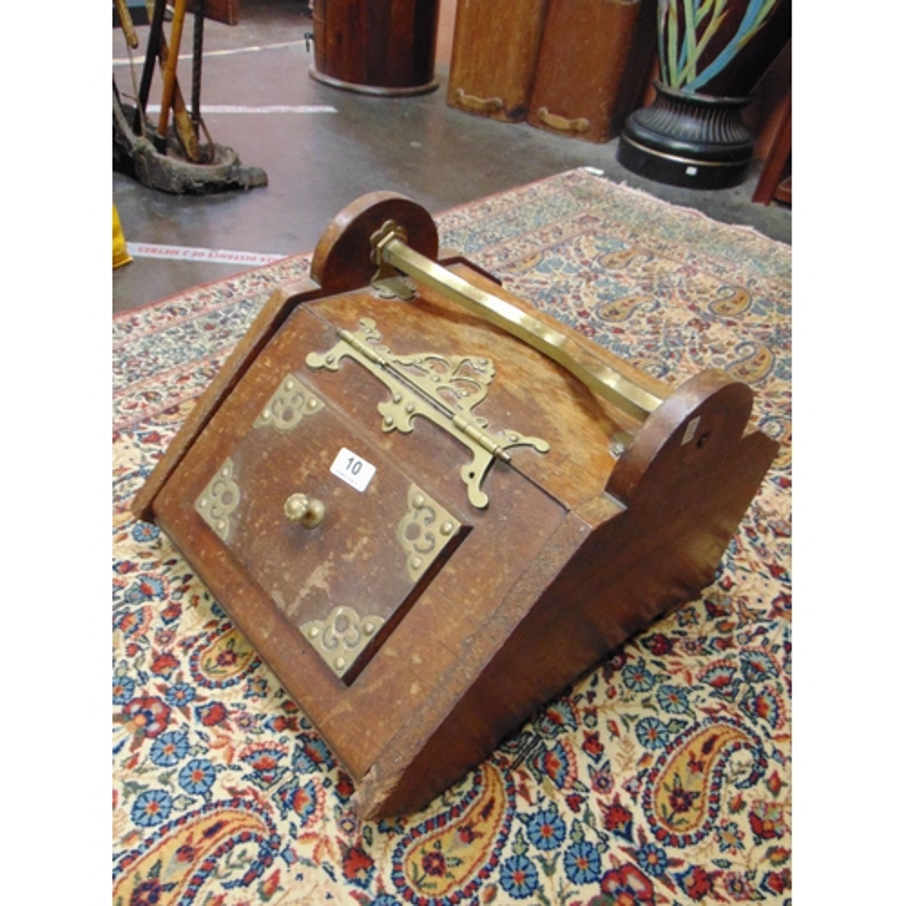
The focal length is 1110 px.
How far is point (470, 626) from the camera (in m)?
0.805
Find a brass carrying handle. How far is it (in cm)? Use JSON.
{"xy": [510, 323], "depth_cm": 93.1}
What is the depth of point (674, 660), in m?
1.022
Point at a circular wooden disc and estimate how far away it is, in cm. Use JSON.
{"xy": [357, 232], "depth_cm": 95.9}
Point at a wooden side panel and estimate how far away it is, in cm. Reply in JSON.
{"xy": [593, 587], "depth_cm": 83.8}
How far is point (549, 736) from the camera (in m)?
0.943
